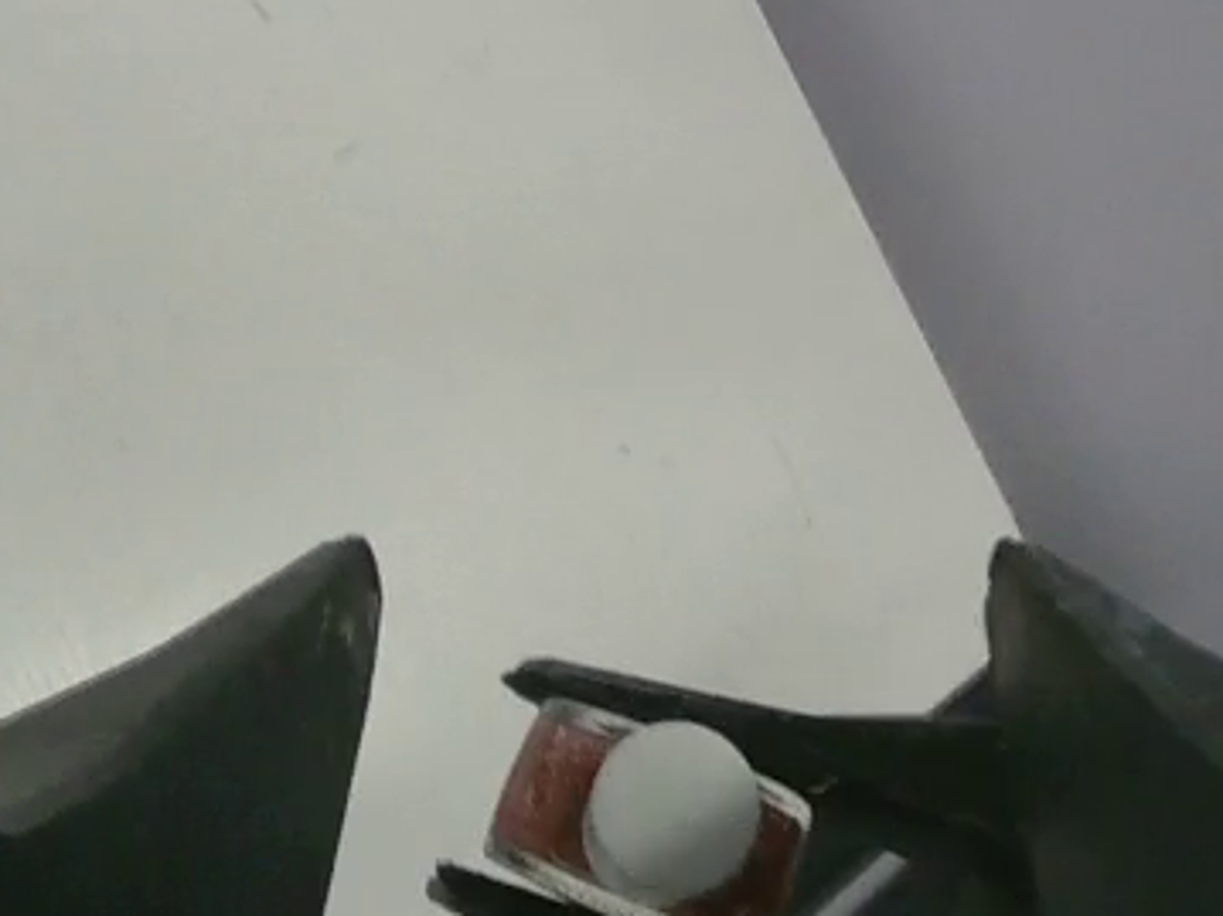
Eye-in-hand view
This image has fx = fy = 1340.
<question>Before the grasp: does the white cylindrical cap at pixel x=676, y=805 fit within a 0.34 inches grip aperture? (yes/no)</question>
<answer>No.</answer>
